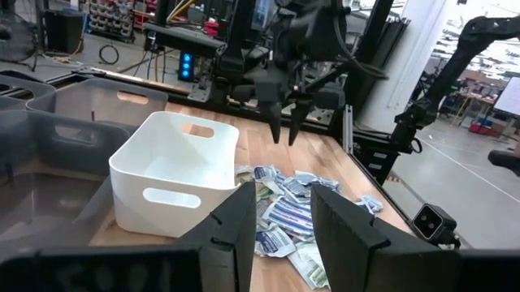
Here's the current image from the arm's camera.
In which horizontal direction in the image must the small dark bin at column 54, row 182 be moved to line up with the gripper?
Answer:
Right
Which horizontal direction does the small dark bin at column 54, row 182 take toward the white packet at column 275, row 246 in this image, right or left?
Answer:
Right
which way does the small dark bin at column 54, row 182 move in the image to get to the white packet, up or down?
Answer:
Down
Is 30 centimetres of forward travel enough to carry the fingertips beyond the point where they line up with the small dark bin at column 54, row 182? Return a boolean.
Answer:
True
